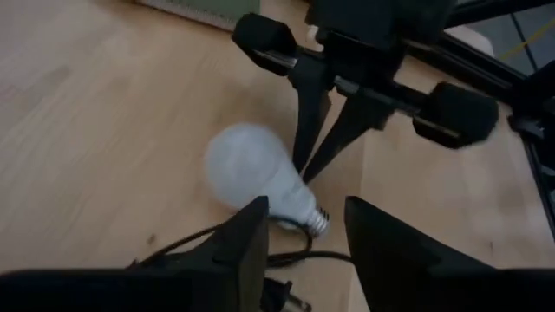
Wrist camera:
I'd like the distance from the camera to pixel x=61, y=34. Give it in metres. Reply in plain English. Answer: The estimated depth of pixel x=61, y=34 from the camera is 0.235 m.
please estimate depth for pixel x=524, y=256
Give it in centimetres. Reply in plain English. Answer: Along the camera's viewing axis, pixel x=524, y=256 is 28.2 cm out.
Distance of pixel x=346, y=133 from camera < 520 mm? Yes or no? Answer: Yes
